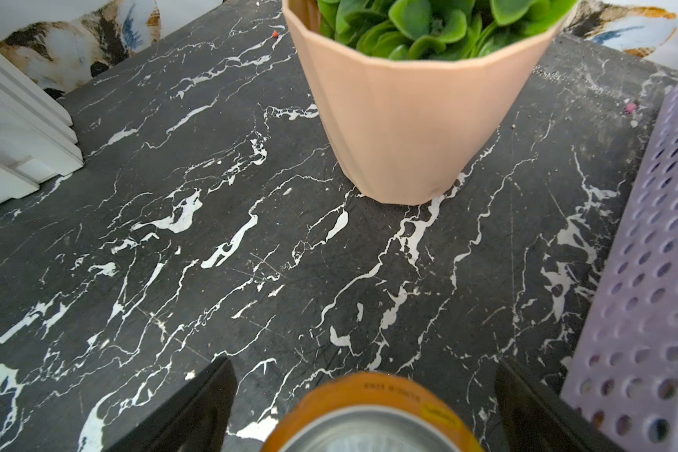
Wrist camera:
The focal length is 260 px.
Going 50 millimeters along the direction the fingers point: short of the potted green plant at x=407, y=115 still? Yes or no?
yes
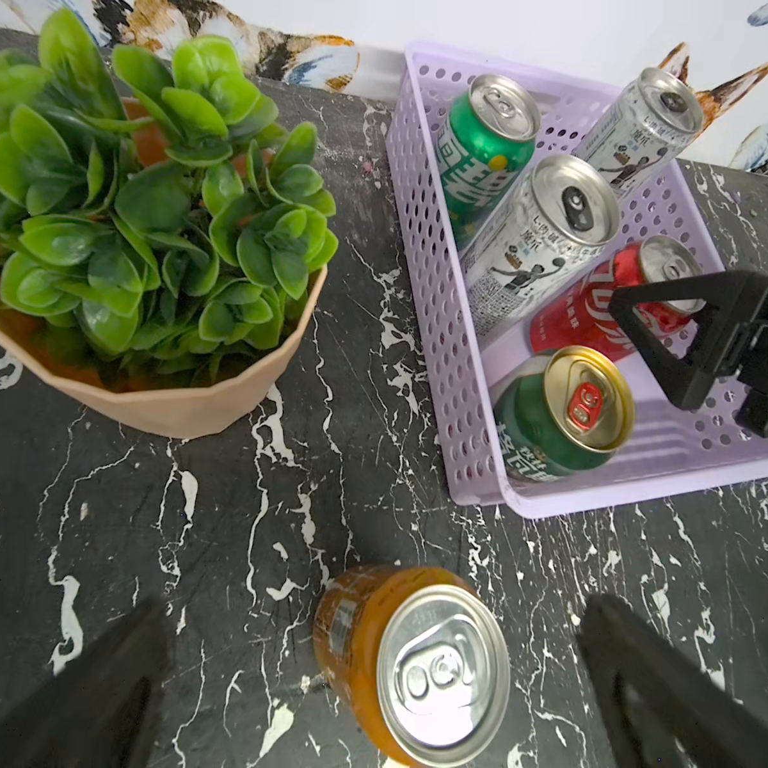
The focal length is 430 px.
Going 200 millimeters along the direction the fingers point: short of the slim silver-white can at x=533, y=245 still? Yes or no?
no
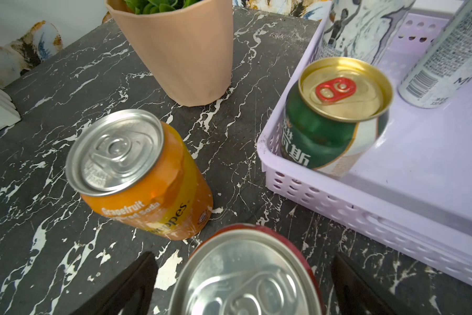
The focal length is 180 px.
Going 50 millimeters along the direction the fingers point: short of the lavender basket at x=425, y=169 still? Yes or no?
yes
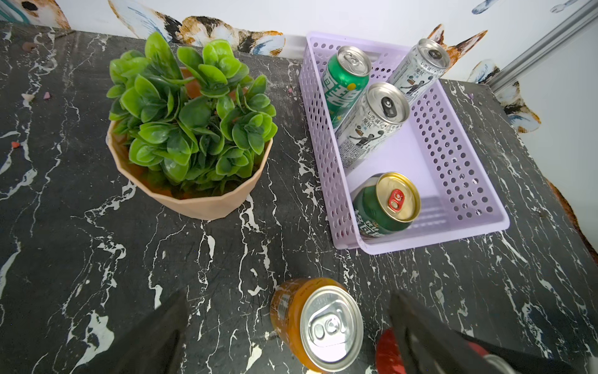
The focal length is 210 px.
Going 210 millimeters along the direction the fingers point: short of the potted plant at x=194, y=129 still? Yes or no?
no
